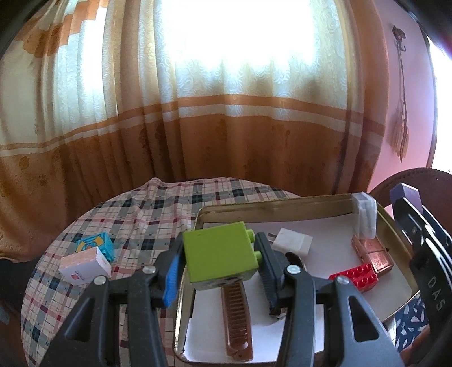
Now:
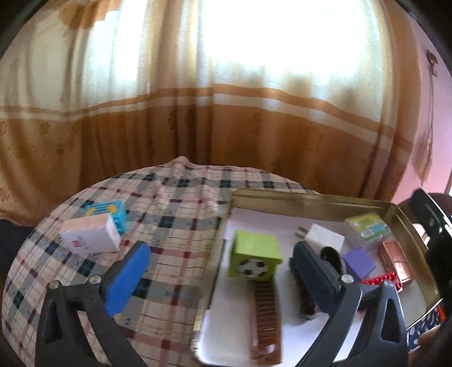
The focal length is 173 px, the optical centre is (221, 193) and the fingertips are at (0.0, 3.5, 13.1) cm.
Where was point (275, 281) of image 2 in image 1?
[243, 287]
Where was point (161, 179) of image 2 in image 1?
[138, 203]
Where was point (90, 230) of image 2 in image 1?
[84, 264]
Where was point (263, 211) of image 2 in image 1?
[233, 222]
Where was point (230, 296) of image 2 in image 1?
[209, 303]
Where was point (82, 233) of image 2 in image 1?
[77, 267]
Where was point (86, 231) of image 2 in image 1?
[81, 265]
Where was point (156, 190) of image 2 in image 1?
[135, 215]
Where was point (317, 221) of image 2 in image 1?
[287, 224]
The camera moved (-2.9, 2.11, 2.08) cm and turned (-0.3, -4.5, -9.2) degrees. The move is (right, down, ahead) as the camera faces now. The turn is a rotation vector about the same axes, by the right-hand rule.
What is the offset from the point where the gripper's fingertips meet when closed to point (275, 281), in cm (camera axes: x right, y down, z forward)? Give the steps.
Same point in image 1: (243, 287)
Lens distortion: too large to triangulate
Depth by eye ≈ 13.8 cm
Right of the camera ≈ 4.9 cm
Down from the camera ≈ 8.1 cm
From the fingertips = (right, down, depth) − fingertips = (4.9, 8.1, 13.8) − (0.0, 3.5, 13.1) = (4.9, 4.6, 0.7) cm
Between the fingers? no
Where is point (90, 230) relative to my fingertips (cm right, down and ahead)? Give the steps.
Same point in image 1: (84, 264)
Lens distortion: too large to triangulate
Depth by eye ≈ 15.5 cm
Right of the camera ≈ -15.1 cm
Down from the camera ≈ 4.2 cm
From the fingertips = (right, down, depth) − fingertips = (-15.1, 4.2, 15.5) − (0.0, 3.5, 13.1) = (-15.1, 0.7, 2.4) cm
Between the fingers? no
